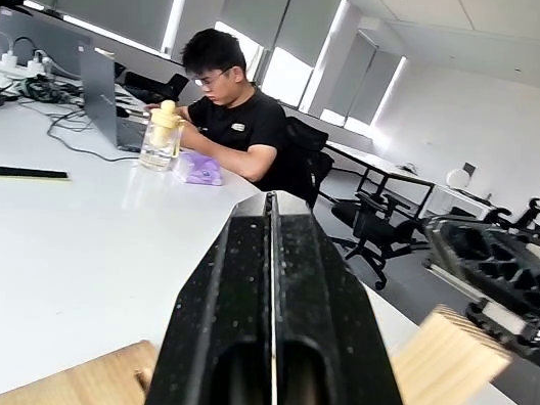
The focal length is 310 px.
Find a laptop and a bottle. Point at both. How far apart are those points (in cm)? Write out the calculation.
Laptop: pixel (124, 137), depth ≈ 87.6 cm
Bottle: pixel (161, 147), depth ≈ 79.2 cm
Offset in the image plane ≈ 13.7 cm
Depth offset = 87.6 - 79.2 = 8.4 cm
Straight-line distance = sqrt(offset in the image plane^2 + depth offset^2) = sqrt(13.7^2 + 8.4^2) = 16.1 cm
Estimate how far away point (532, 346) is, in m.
0.153
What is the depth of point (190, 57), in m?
1.049
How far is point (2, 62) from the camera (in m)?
1.038
